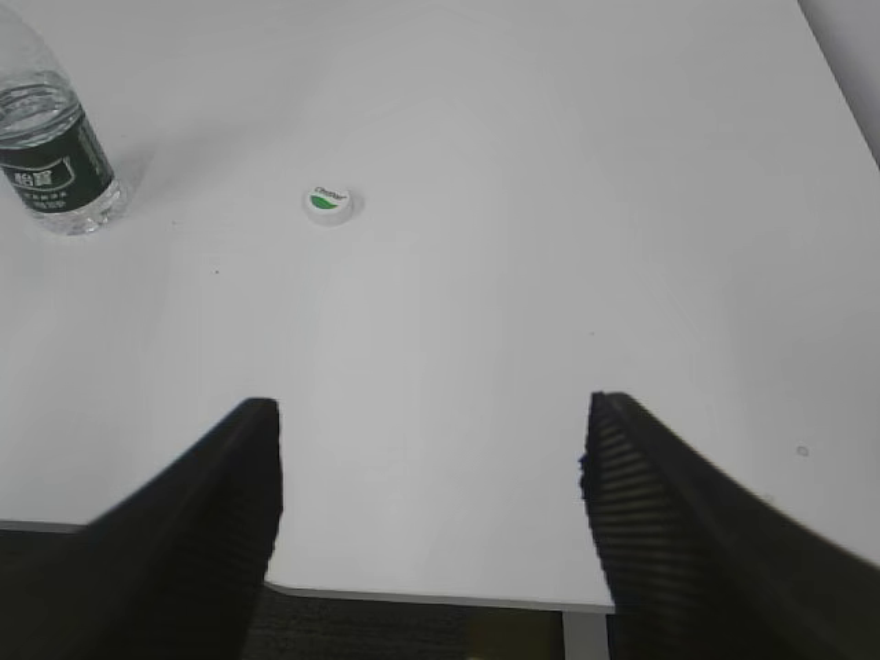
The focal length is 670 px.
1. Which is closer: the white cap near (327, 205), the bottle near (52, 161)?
Going with the bottle.
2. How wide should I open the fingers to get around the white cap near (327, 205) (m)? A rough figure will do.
That'd be about 0.03 m.
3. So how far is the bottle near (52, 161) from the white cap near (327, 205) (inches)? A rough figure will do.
I get 7 in.
